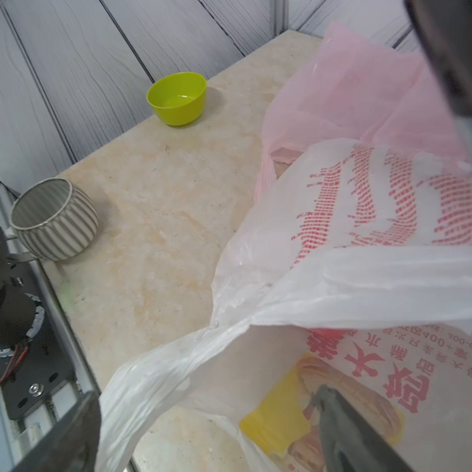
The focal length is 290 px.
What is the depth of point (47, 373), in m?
0.308
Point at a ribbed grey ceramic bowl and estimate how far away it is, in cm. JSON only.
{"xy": [53, 221], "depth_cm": 35.1}
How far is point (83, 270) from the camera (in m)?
0.388
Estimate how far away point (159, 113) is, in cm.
50.6
